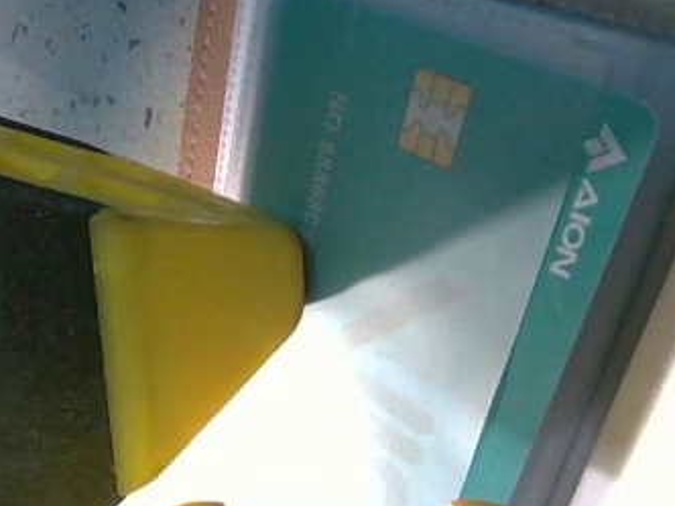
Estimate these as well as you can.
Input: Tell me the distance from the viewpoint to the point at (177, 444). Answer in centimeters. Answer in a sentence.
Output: Looking through the camera, the point at (177, 444) is about 9.6 centimeters away.
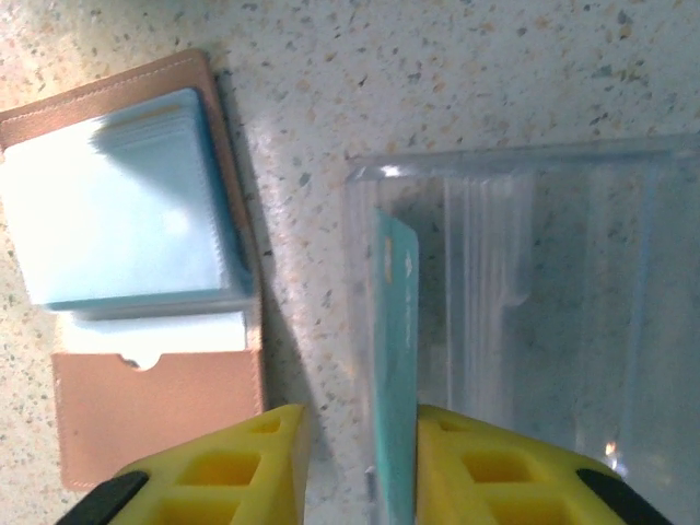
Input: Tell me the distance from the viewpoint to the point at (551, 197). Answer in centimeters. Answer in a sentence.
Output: Looking through the camera, the point at (551, 197) is about 11.5 centimeters away.
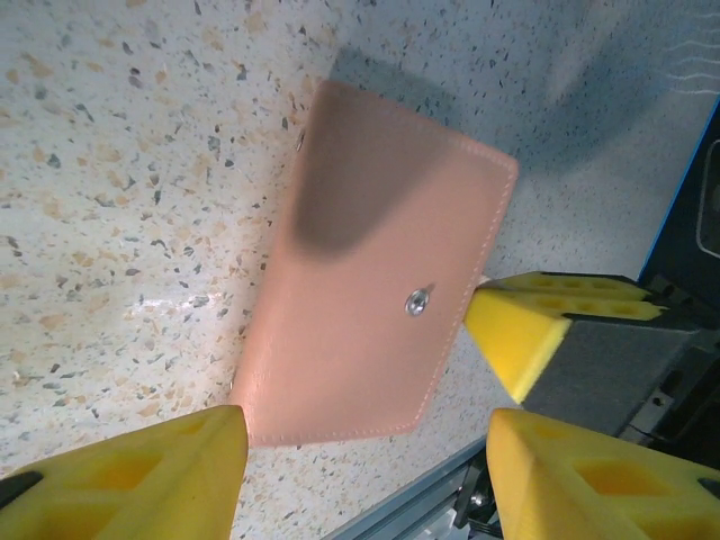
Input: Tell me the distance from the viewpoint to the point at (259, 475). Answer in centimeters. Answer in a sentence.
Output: Looking through the camera, the point at (259, 475) is about 16.2 centimeters away.
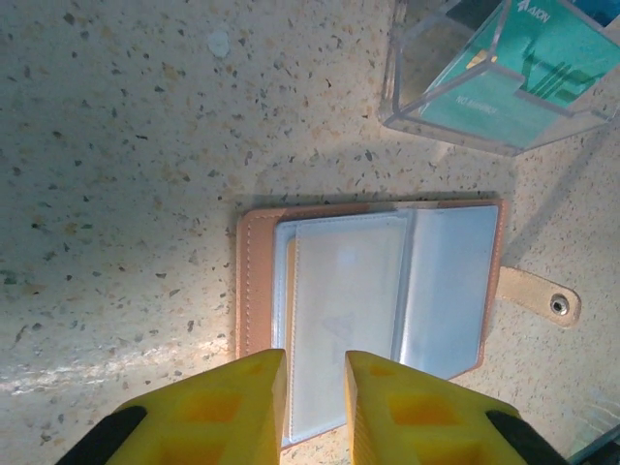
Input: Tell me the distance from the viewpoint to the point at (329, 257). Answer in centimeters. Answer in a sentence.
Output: Looking through the camera, the point at (329, 257) is about 14.5 centimeters away.
